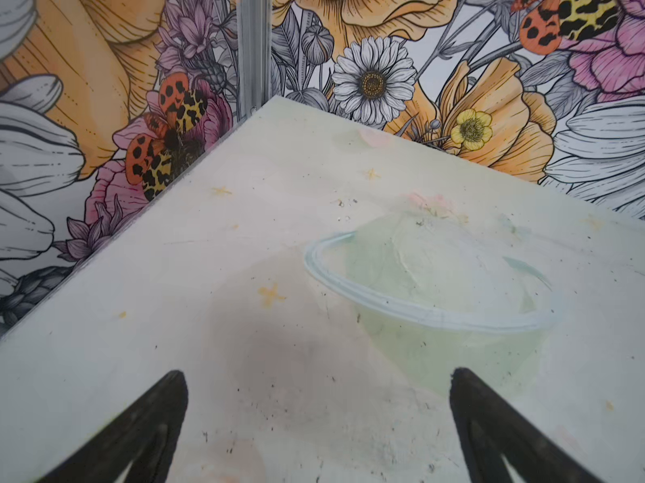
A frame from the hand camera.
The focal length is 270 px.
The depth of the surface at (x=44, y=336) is 7.5 in.
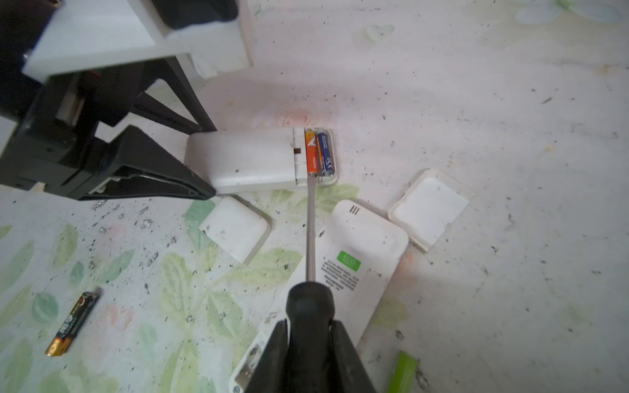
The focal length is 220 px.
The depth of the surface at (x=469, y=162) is 7.0 in.
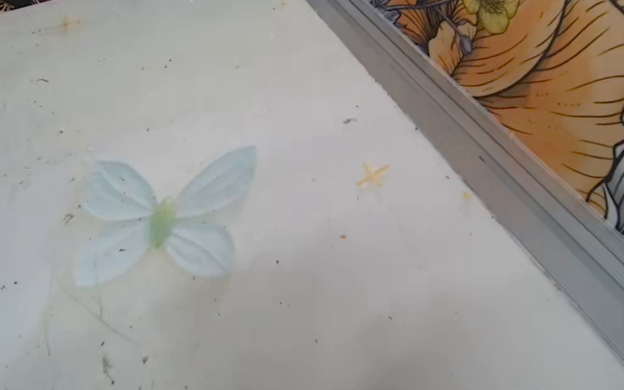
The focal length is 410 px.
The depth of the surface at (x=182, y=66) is 12.5 in.
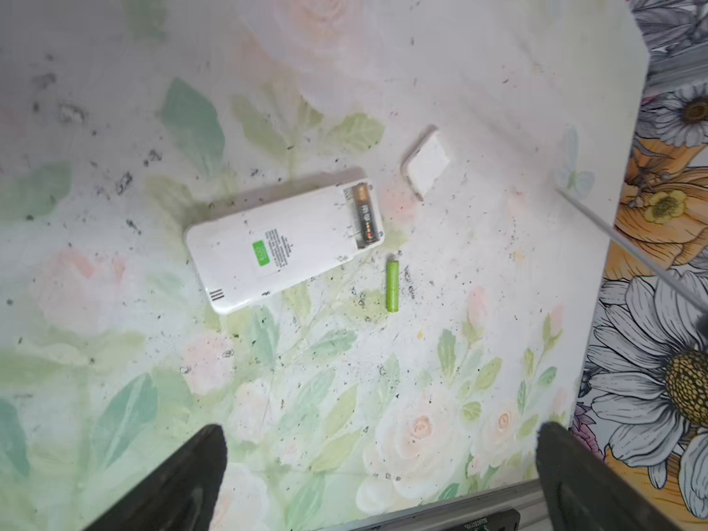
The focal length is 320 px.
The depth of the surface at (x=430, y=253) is 12.1 in.
